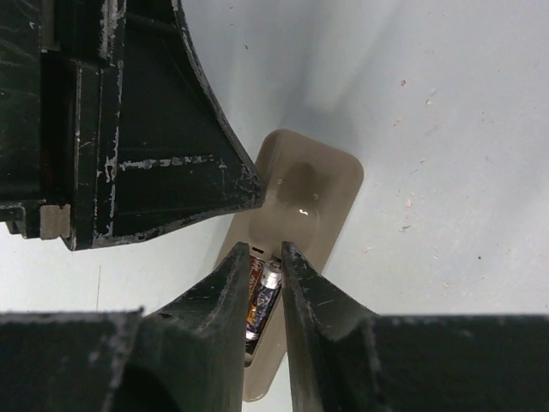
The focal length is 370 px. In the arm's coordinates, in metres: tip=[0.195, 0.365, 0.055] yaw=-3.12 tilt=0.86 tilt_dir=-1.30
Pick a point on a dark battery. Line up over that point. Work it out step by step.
Dark battery: pixel (272, 274)
Going straight down, the gripper lands at: (271, 245)
Gap right in the picture ≈ 0.000 m
Gap up in the picture ≈ -0.012 m
Picture right, in the arm's axes = (cos(yaw), sin(yaw)) = (cos(-3.12), sin(-3.12)) = (-1.000, -0.022)
Picture up, in the arm's axes = (-sin(yaw), cos(yaw)) = (0.022, -1.000)
Move = gap right · picture right + gap up · picture up = 0.000 · (-1.000, -0.022) + (-0.012) · (0.022, -1.000) = (0.000, 0.012) m
New position = tip + move = (0.195, 0.365) + (0.000, 0.012) = (0.195, 0.377) m
Distance to move = √(0.000² + 0.012²) = 0.012 m
Lined up before the move (within 0.02 m)? 0.012 < 0.02, so yes
